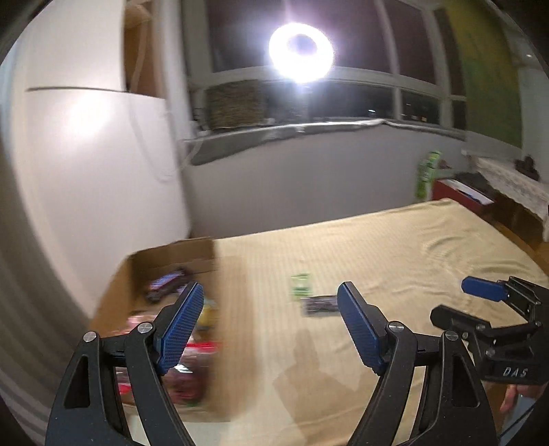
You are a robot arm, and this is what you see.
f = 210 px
<question>What's the distance from my viewpoint to the surface at (x=255, y=370)?
A) 40.0 centimetres B) 18.5 centimetres C) 86.5 centimetres</question>
<answer>B</answer>
<question>How far is the surface at (x=226, y=210) located from the surface at (x=186, y=331)?
A) 166.7 centimetres B) 77.0 centimetres</question>
<answer>B</answer>
<question>Could you check if the surface at (x=211, y=226) is closer to the camera than 30 centimetres?
A) Yes B) No</question>
<answer>B</answer>
<question>camera to the surface at (x=190, y=67) distance pls
A) 275.6 centimetres B) 169.9 centimetres C) 446.9 centimetres D) 104.8 centimetres</question>
<answer>D</answer>
<question>Quick one: the surface at (x=386, y=254) or the surface at (x=300, y=332), which is farther out from the camera?
A) the surface at (x=386, y=254) B) the surface at (x=300, y=332)</question>
<answer>A</answer>
<question>If you measured from the camera, would the surface at (x=226, y=210) or the surface at (x=186, y=331) be closer?
A) the surface at (x=186, y=331) B) the surface at (x=226, y=210)</question>
<answer>A</answer>
